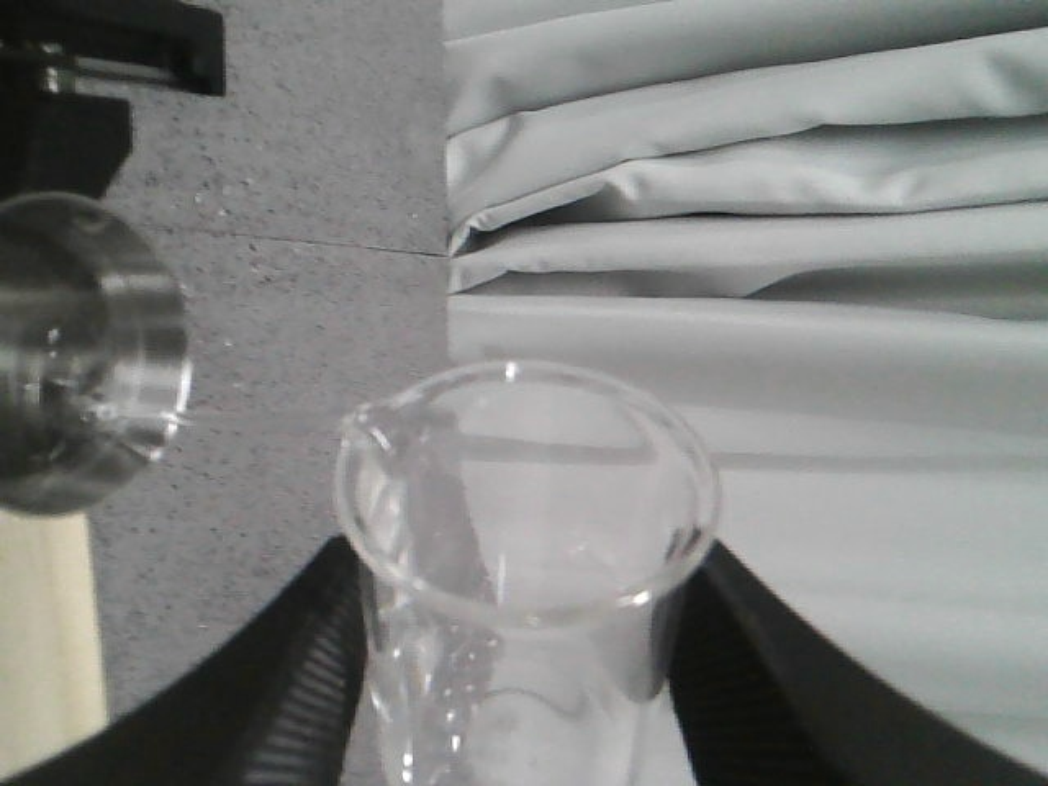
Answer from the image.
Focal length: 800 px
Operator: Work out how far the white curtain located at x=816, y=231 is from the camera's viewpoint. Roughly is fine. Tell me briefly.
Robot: The depth is 19 inches.
